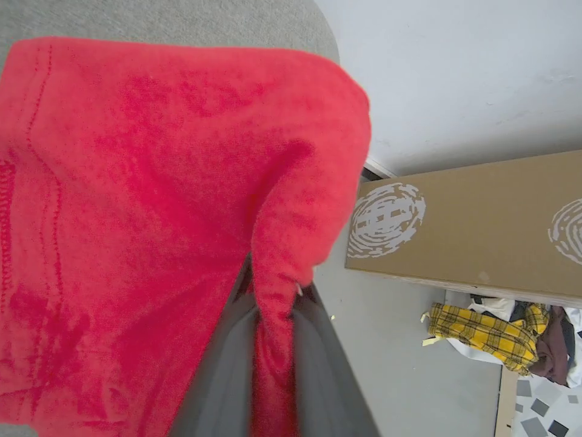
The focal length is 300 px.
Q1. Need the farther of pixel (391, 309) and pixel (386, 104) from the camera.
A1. pixel (391, 309)

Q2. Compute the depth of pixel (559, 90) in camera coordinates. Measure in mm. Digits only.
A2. 457

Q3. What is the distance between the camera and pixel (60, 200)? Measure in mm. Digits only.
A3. 109

